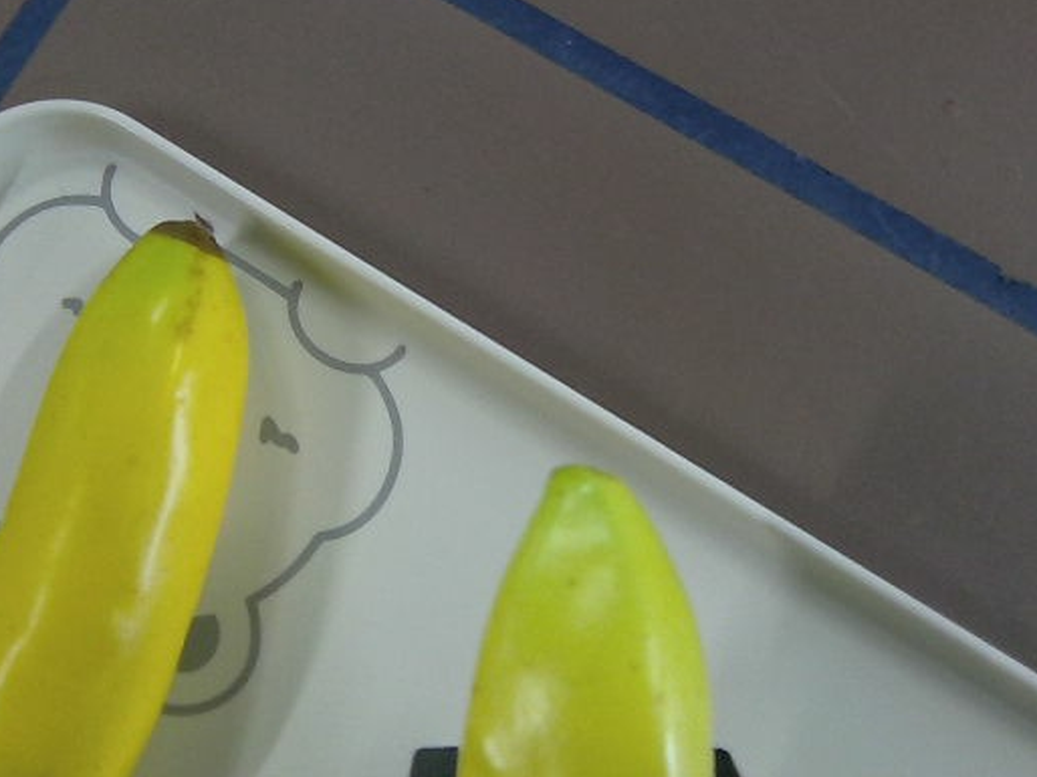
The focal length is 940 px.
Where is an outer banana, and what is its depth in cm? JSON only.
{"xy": [51, 689], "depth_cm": 18.0}
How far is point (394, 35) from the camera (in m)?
0.23
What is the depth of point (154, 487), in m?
0.18
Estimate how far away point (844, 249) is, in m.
0.22
